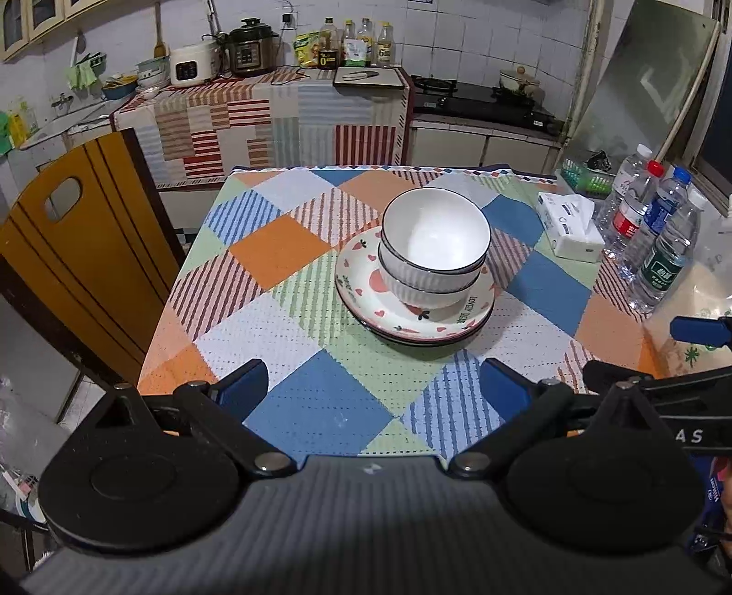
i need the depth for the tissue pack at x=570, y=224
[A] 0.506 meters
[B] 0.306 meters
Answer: A
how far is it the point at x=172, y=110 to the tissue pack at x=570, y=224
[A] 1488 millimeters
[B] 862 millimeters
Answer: A
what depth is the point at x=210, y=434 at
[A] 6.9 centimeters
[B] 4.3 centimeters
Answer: A
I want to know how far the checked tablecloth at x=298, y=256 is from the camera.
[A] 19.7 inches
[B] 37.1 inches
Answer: A
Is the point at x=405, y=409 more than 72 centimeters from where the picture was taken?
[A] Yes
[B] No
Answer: B
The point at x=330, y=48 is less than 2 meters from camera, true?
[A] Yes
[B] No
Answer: A
